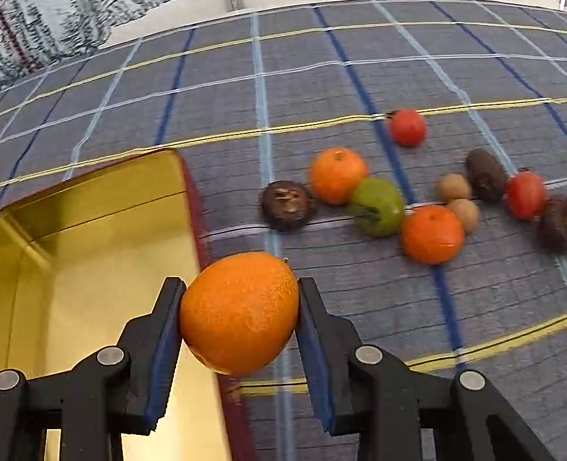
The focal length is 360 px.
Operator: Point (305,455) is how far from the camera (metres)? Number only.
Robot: 0.164
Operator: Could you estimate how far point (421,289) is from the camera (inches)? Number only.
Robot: 8.3
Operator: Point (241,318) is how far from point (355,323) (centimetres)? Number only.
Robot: 12.7
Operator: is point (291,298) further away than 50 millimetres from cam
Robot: yes
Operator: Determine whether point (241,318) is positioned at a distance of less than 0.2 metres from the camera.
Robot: yes
